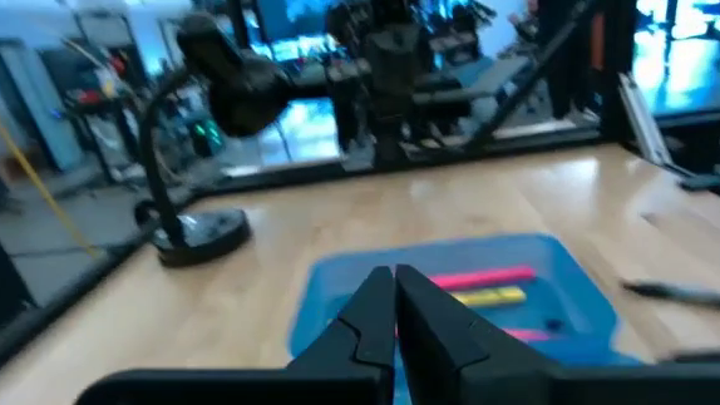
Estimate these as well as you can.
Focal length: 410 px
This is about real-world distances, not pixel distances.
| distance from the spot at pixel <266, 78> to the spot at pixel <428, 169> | 11.8 inches |
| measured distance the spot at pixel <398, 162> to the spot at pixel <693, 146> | 17.7 inches |
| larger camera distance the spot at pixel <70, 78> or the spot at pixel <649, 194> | the spot at pixel <70, 78> |
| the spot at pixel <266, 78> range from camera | 21.2 inches |
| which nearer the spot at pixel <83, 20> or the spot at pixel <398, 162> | the spot at pixel <398, 162> |
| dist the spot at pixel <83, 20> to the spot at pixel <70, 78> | 29.6 inches |
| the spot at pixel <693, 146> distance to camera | 24.8 inches |
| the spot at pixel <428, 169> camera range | 26.9 inches |
